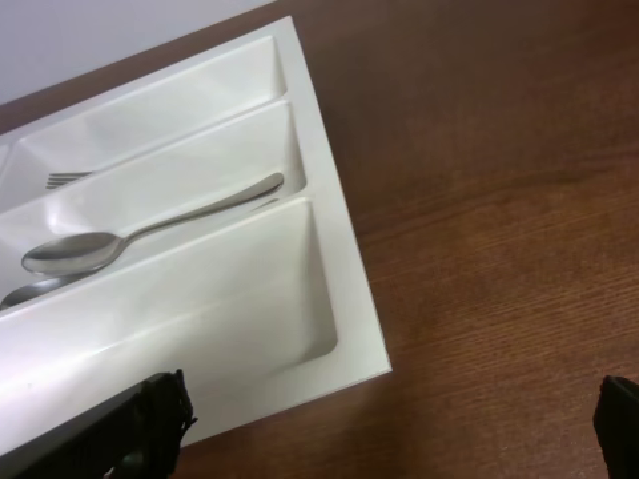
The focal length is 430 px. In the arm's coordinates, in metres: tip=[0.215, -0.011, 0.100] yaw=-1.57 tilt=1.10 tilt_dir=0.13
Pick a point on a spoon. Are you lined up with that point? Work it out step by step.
Spoon: at (76, 252)
Where the gripper would land if it went straight down: (452, 477)
Offset right in the image ≈ -0.257 m
Offset up in the image ≈ 0.147 m
Image right, in the arm's axes = (cos(yaw), sin(yaw)) = (cos(-1.57), sin(-1.57)) = (0.001, -1.000)
Image up, in the arm's axes = (-sin(yaw), cos(yaw)) = (1.000, 0.001)
Move = offset right × image right + offset up × image up = -0.257 × (0.001, -1.000) + 0.147 × (1.000, 0.001) = (0.147, 0.257) m
Target = tip + move = (0.215, -0.011) + (0.147, 0.257) = (0.362, 0.246) m
Distance to move = √(0.147² + 0.257²) = 0.296 m
Lined up (within 0.02 m)? 0.296 ≥ 0.02, so no
